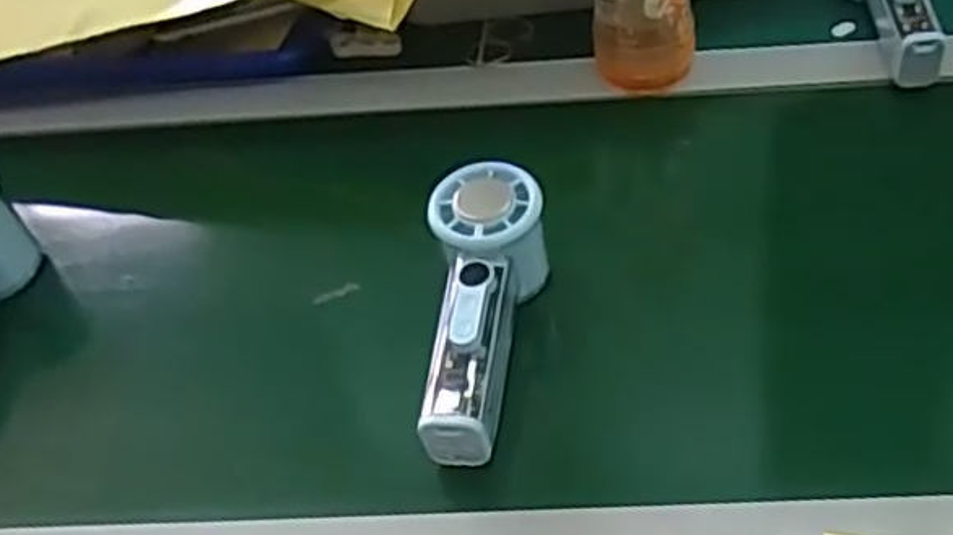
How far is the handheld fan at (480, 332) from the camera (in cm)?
50.5
